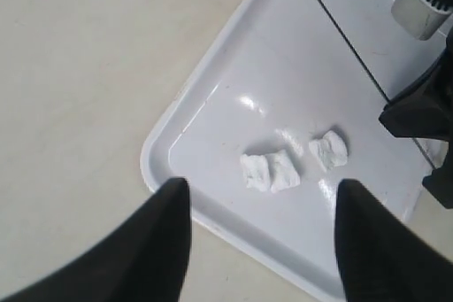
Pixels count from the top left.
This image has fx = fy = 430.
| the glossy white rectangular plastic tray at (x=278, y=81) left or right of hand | right |
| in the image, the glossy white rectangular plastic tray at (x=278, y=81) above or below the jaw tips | above |
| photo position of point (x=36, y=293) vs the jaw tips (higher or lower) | lower |
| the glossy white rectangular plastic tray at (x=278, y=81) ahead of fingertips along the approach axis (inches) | 9 |
